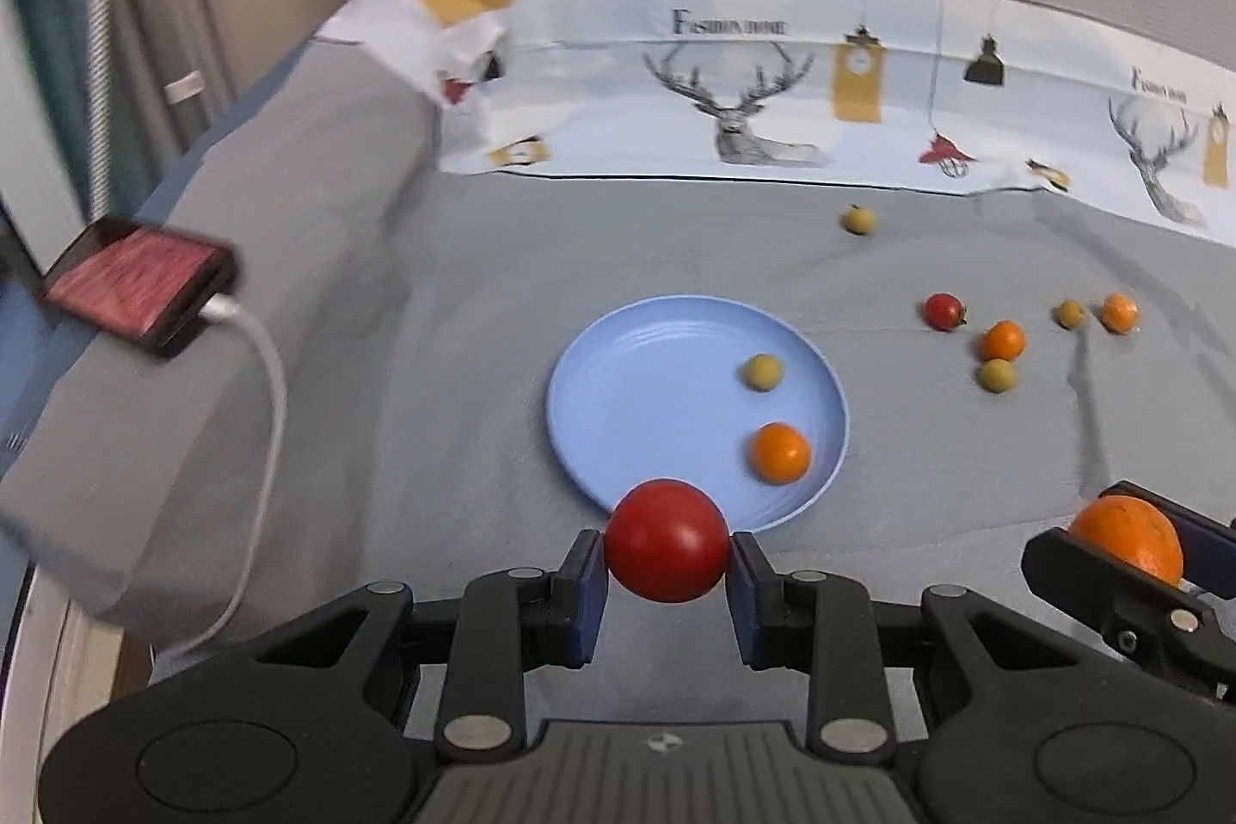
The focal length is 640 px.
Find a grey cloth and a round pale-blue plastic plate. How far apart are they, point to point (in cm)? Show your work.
Grey cloth: at (422, 304), depth: about 48.1 cm
Round pale-blue plastic plate: at (647, 396), depth: about 43.5 cm
Offset across the image: about 19.6 cm
Depth offset = 48.1 - 43.5 = 4.6 cm
Straight-line distance = sqrt(offset across the image^2 + depth offset^2) = sqrt(19.6^2 + 4.6^2) = 20.1 cm
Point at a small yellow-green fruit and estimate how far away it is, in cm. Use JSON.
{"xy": [1067, 316], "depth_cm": 50.6}
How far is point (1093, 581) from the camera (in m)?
0.122
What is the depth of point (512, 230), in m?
0.546
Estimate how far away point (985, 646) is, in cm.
7.8
